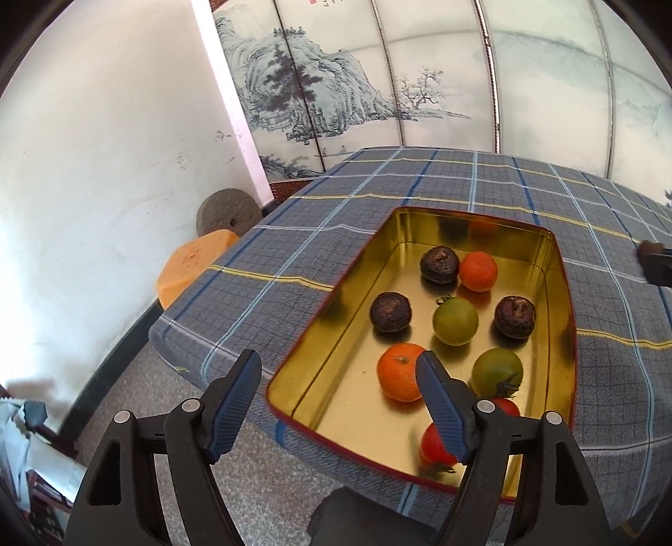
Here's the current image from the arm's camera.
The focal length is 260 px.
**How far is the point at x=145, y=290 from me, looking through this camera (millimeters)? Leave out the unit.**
1191

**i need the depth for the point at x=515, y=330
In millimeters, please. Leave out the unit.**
161

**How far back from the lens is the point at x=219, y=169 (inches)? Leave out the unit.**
56.2

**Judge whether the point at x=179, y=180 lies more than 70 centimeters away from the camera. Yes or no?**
yes

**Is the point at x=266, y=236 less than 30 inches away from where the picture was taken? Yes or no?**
yes

